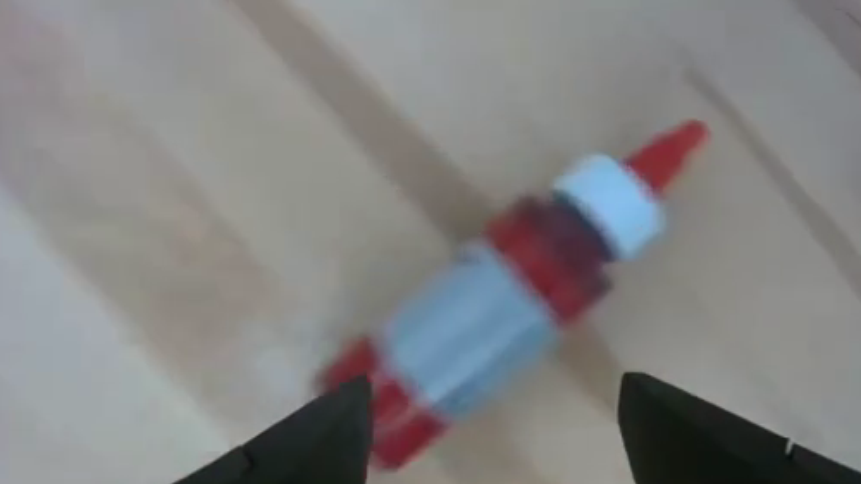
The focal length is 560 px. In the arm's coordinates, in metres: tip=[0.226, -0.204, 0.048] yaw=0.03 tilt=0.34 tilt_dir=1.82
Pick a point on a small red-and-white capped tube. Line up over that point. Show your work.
Small red-and-white capped tube: at (501, 302)
Spot straight below the gripper: (503, 371)
Error right in the picture ≈ 0.000 m
Error up in the picture ≈ 0.017 m
Picture right, in the arm's axes = (cos(yaw), sin(yaw)) = (cos(0.03), sin(0.03)) = (1.000, 0.030)
Picture up, in the arm's axes = (-sin(yaw), cos(yaw)) = (-0.030, 1.000)
Move = error right × picture right + error up × picture up = 0.000 × (1.000, 0.030) + 0.017 × (-0.030, 1.000) = (-0.001, 0.017) m
Target = tip + move = (0.226, -0.204) + (-0.001, 0.017) = (0.225, -0.187) m
Distance to move = √((-0.001)² + 0.017²) = 0.017 m
Lined up already (within 0.02 m)? 0.017 < 0.02, so yes
